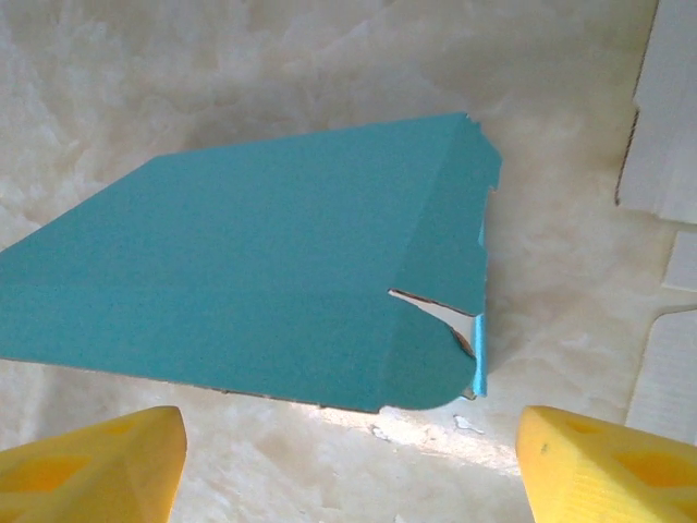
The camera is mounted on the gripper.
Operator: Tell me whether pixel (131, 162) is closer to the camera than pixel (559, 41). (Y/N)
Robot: N.
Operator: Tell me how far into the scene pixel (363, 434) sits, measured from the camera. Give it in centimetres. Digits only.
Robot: 26.1
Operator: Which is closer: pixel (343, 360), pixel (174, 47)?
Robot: pixel (343, 360)
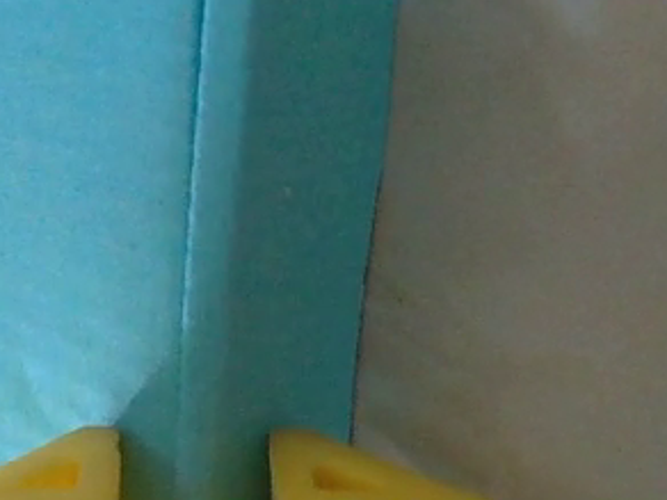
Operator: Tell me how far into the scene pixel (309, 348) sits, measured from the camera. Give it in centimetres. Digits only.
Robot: 9.8
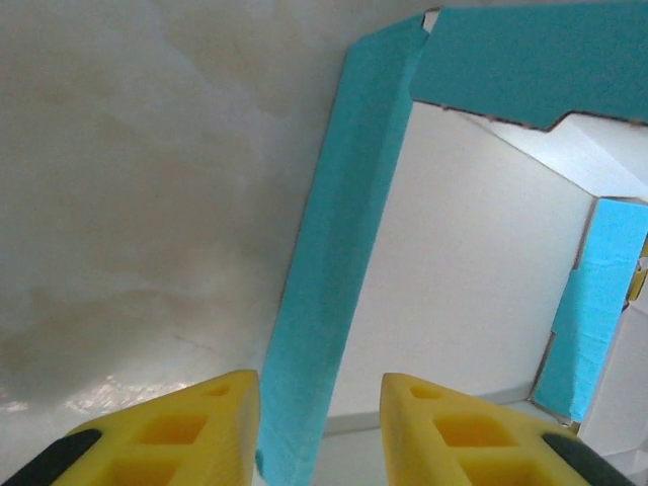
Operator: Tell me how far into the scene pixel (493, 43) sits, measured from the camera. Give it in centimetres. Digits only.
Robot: 7.5
